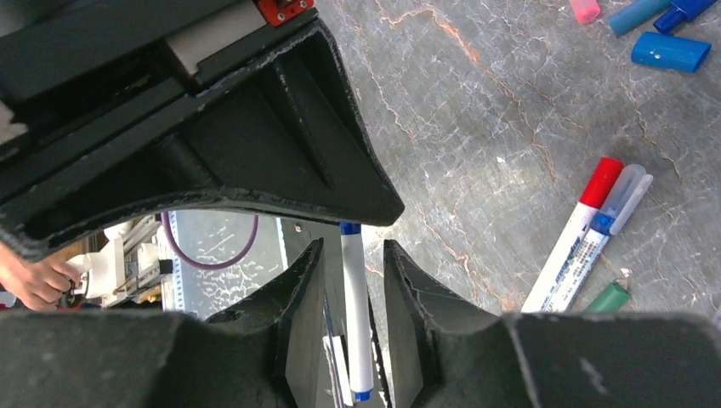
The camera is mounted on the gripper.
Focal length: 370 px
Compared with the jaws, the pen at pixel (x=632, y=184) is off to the right.
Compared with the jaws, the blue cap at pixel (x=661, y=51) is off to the right.
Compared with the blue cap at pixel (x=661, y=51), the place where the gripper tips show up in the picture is lower.
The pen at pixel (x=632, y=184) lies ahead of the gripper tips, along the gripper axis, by 2.4 in.
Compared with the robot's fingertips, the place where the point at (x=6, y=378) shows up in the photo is lower.
